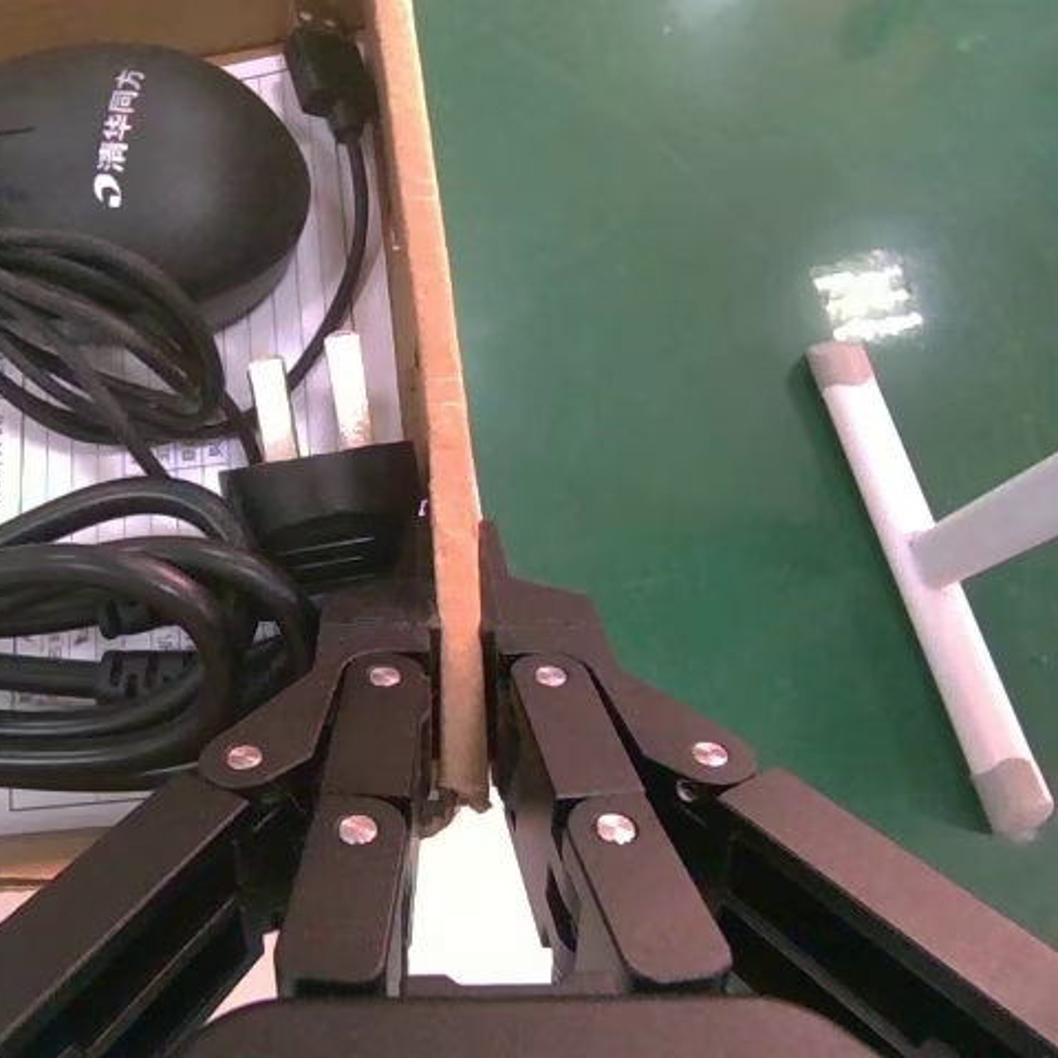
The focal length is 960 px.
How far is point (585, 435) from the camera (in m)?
1.14
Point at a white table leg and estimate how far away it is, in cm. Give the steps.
Position in the image: (935, 616)
Edge pixels: (828, 342), (1030, 834)
Span in the image = sqrt((1030 - 828)**2 + (834 - 342)**2) = 532 px
Real span ~ 59.4 cm
Distance = focal length * real span / span in the image = 960 * 59.4 / 532 = 107.2 cm
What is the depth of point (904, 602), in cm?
110.0
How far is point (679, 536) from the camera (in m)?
1.12
